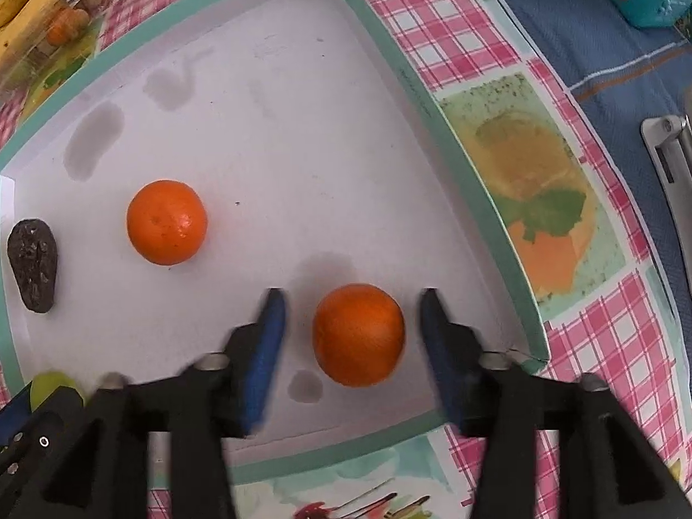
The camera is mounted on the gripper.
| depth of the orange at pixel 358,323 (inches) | 4.2 |
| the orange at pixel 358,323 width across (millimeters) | 32 |
